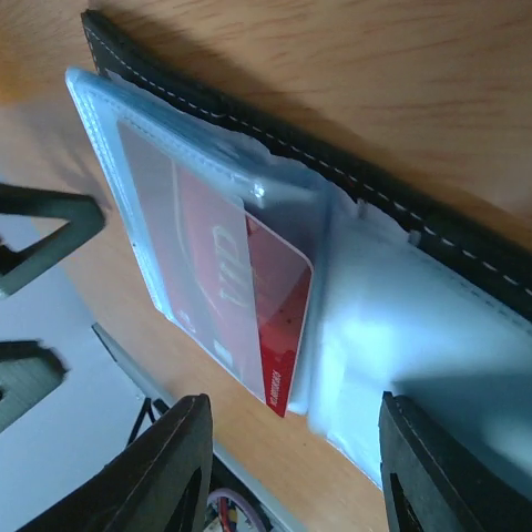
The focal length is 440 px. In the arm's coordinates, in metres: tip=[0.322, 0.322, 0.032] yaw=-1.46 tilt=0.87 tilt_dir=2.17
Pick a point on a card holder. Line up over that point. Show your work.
Card holder: pixel (527, 362)
Going straight down, the gripper lands at: (339, 378)
Gap right in the picture ≈ 0.030 m
Gap up in the picture ≈ 0.040 m
Picture right, in the arm's axes = (cos(yaw), sin(yaw)) = (cos(-1.46), sin(-1.46)) = (0.111, -0.994)
Picture up, in the arm's axes = (-sin(yaw), cos(yaw)) = (0.994, 0.111)
Move = gap right × picture right + gap up × picture up = 0.030 × (0.111, -0.994) + 0.040 × (0.994, 0.111) = (0.043, -0.025) m
Target = tip + move = (0.322, 0.322) + (0.043, -0.025) = (0.365, 0.297) m
Distance to move = √(0.043² + (-0.025)²) = 0.050 m
Lined up already (within 0.02 m)? 0.050 ≥ 0.02, so no
